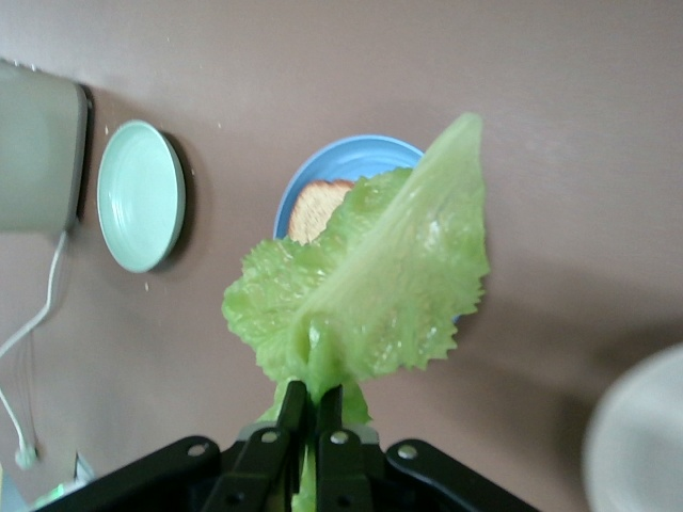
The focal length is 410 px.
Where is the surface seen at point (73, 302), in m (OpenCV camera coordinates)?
(-0.484, 0.080, 0.731)

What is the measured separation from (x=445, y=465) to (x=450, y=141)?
0.341 feet

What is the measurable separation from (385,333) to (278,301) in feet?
0.133

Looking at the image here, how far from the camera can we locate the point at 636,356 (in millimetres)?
271

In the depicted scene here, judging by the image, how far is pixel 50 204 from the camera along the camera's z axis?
649 millimetres

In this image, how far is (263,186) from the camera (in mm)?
457

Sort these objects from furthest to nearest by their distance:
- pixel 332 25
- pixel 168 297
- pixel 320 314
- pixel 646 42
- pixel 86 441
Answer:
pixel 86 441, pixel 168 297, pixel 332 25, pixel 646 42, pixel 320 314

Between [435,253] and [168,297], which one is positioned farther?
[168,297]

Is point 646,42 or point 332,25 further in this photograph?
point 332,25

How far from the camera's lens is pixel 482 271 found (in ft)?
0.475

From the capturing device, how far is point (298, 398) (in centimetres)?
14.4

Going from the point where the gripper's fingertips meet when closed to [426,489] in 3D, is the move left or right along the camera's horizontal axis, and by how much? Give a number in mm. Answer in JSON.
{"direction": "right", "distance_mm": 30}

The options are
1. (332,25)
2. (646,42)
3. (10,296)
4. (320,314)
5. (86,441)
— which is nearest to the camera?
(320,314)

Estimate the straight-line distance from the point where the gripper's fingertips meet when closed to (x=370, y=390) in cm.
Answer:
24.2

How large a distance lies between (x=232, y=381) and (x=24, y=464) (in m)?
0.716

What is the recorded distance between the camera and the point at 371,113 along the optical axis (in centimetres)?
37.6

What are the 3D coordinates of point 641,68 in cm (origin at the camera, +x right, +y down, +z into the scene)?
(19.3, -12.2, 26.5)

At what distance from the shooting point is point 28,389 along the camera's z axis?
34.17 inches

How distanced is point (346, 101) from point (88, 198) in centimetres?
51.8

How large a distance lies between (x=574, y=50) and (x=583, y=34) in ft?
0.035

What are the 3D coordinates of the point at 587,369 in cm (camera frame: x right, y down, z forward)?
(17.1, 7.9, 28.7)

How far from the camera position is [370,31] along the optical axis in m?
0.373

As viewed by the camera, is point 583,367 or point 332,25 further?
point 332,25

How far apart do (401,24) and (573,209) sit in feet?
0.699

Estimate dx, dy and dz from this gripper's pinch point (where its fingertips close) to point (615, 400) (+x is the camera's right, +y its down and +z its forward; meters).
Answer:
(0.185, 0.032, 0.099)

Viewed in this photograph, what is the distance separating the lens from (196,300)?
53.4 cm

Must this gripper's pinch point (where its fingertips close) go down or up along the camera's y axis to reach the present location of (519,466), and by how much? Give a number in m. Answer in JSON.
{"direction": "down", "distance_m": 0.102}
